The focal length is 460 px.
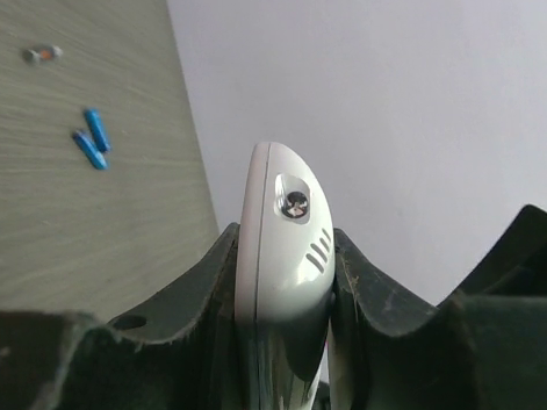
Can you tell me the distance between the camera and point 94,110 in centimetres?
42.6

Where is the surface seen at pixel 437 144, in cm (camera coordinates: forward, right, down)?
(76.1, 28.0, -10.3)

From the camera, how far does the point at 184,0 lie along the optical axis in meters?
0.794

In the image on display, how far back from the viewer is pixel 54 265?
1.105 feet

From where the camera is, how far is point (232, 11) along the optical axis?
785mm

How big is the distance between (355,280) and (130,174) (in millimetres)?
431

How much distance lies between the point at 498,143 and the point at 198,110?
1.708ft

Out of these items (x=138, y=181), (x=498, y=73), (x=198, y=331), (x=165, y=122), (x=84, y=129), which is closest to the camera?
(x=198, y=331)

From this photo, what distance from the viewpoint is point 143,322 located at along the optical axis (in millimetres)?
75

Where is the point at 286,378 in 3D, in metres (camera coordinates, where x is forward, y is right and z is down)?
(0.092, 0.003, 0.034)

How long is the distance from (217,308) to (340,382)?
0.029 m

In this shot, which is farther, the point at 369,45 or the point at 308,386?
the point at 369,45

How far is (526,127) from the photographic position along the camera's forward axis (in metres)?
0.741

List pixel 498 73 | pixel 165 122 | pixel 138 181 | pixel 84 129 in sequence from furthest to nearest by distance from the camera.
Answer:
pixel 498 73 → pixel 165 122 → pixel 138 181 → pixel 84 129

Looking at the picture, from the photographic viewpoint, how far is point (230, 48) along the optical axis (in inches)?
31.07

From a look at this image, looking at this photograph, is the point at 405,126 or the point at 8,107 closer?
the point at 8,107

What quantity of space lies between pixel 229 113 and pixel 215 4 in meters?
0.194

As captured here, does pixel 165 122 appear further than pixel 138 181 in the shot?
Yes

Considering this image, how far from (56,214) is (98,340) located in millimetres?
346

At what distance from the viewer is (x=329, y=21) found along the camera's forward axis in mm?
766

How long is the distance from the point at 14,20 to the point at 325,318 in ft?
1.214

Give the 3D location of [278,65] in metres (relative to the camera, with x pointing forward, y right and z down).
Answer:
(0.781, 0.008, -0.242)

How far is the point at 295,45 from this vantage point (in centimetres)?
77.6
